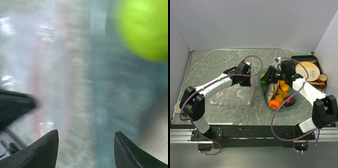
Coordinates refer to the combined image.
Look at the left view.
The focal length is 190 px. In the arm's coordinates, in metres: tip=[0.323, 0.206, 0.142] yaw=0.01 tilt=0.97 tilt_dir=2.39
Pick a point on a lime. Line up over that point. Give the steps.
Lime: pixel (154, 24)
Spot straight below the gripper: (145, 113)
Offset right in the image ≈ 0.020 m
Offset up in the image ≈ 0.083 m
Image right, in the arm's axes = (cos(yaw), sin(yaw)) = (cos(0.01), sin(0.01)) = (1.000, 0.010)
Image up, in the arm's axes = (-sin(yaw), cos(yaw)) = (-0.010, 1.000)
Move = offset right × image right + offset up × image up = 0.020 × (1.000, 0.010) + 0.083 × (-0.010, 1.000) = (0.019, 0.083) m
Target = tip + move = (0.323, 0.206) + (0.019, 0.083) = (0.342, 0.289) m
Distance to move = √(0.019² + 0.083²) = 0.085 m
Already lined up (within 0.02 m)? 0.085 ≥ 0.02, so no
